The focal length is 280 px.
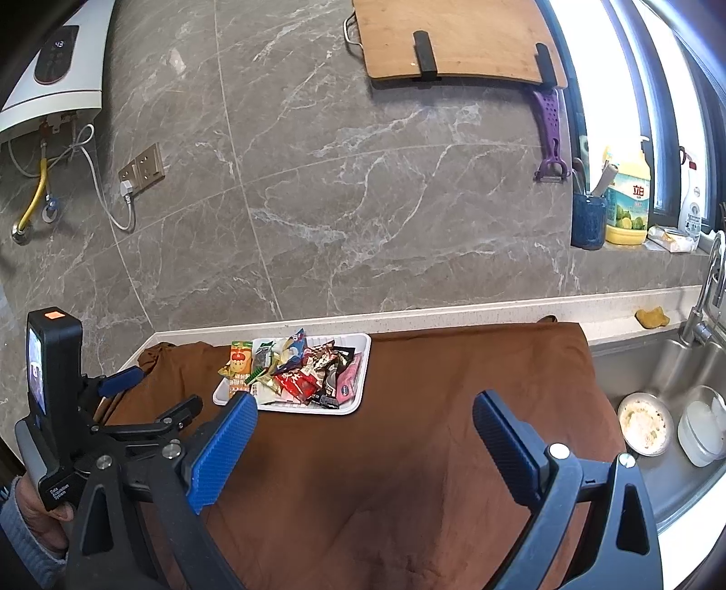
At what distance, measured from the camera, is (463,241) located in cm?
46.0

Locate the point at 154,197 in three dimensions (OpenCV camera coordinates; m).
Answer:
(-0.481, -0.256, 0.467)

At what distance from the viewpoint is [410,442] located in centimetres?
34.9

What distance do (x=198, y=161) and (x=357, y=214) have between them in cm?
34.5

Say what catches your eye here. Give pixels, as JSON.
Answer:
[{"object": "steel sink", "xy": [672, 363]}]

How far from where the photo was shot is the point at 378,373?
1.596 feet

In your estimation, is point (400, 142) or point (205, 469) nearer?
point (205, 469)

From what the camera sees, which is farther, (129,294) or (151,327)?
(151,327)

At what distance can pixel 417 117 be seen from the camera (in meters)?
0.362

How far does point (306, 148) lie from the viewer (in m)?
0.408

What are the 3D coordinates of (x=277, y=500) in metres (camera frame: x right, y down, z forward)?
(-0.112, 0.251, 0.289)

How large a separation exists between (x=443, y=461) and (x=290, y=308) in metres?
0.420

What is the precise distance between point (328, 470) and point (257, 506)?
11.3cm

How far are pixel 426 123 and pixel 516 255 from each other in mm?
284

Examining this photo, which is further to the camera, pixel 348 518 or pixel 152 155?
pixel 152 155

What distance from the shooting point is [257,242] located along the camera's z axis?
507mm

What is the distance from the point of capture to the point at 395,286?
0.521 m

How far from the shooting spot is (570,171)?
347mm
